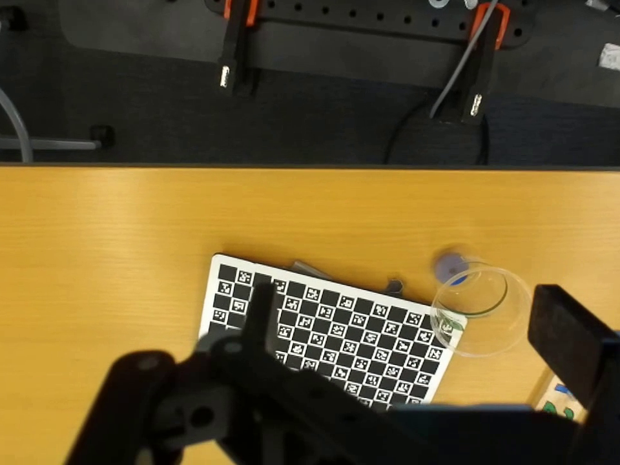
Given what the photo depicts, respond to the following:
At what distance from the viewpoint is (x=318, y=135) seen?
1497 millimetres

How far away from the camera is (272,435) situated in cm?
9.5

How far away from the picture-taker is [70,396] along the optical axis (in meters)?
0.641

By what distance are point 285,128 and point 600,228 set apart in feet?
3.663

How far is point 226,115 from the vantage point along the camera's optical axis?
59.27 inches

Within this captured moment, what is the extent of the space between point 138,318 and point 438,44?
46.1 cm

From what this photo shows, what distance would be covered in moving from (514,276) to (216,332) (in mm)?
354

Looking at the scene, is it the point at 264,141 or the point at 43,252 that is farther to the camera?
the point at 264,141

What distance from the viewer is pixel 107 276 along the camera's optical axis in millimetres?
572

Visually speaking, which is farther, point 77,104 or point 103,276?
point 77,104

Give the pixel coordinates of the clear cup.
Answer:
[485, 316]

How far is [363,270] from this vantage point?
54.4cm

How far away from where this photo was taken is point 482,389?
23.40 inches

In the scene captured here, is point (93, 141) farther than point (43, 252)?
Yes

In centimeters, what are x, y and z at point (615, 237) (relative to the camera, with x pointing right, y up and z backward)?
(33.0, -0.6, -50.8)

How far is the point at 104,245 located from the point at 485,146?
1.209m

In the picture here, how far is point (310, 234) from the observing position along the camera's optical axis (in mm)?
533

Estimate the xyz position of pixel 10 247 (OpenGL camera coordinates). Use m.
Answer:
(-0.358, -0.018, -0.570)
